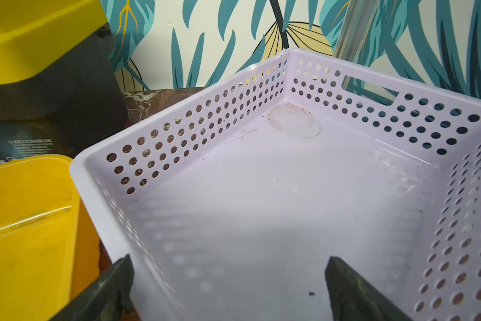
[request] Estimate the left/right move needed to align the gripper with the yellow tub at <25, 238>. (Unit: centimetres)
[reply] 20.3 left
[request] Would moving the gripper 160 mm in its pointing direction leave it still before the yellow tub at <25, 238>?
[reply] no
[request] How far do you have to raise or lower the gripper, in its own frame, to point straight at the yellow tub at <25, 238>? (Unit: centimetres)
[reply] 7.0 down
